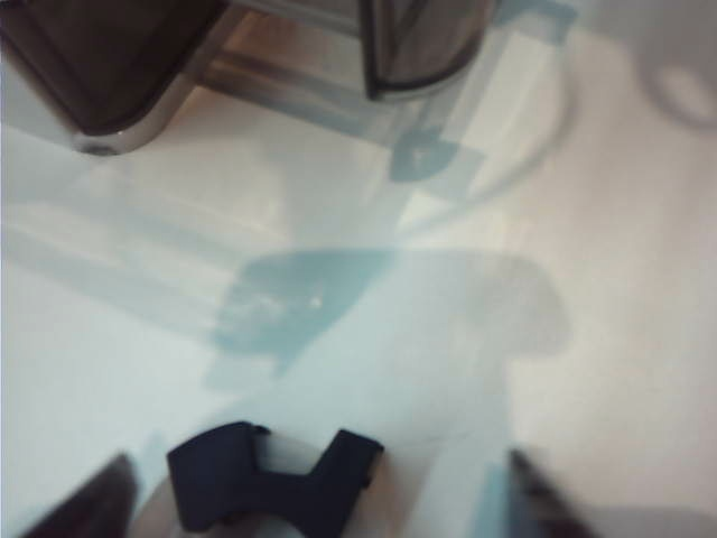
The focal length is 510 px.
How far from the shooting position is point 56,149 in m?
0.15

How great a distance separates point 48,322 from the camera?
5.11 inches

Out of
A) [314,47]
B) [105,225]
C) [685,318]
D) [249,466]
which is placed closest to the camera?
[249,466]

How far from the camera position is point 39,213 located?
0.14 m

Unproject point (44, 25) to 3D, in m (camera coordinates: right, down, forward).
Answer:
(-0.086, -0.065, 0.135)

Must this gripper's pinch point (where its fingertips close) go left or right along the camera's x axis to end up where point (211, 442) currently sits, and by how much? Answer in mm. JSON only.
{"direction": "left", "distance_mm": 21}

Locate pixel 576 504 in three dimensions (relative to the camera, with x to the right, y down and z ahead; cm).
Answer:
(4.3, 4.8, 10.4)

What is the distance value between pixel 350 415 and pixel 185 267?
0.06m

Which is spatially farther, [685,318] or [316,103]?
[316,103]

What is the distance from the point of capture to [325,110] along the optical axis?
0.15m

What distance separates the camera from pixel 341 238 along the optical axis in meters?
0.14

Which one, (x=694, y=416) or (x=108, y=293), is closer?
(x=694, y=416)

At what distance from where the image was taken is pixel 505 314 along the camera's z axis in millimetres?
123

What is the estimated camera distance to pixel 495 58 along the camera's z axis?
0.16 metres

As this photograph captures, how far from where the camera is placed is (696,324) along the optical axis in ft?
0.39

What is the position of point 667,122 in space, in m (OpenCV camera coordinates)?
(0.084, -0.042, 0.144)

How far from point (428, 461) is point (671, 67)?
13.5 cm

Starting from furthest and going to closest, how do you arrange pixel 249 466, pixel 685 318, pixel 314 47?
pixel 314 47, pixel 685 318, pixel 249 466

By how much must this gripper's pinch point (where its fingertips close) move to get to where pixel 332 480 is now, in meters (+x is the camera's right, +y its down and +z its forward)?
(0.002, 0.003, 0.004)

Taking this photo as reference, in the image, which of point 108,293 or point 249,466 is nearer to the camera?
point 249,466

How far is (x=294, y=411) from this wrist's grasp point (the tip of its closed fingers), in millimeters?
23

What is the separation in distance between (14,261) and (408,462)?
117 mm

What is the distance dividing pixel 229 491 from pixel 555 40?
0.509ft

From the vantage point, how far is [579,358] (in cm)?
11.7

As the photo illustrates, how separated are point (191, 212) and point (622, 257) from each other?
11.4 cm

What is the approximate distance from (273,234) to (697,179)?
0.11 m
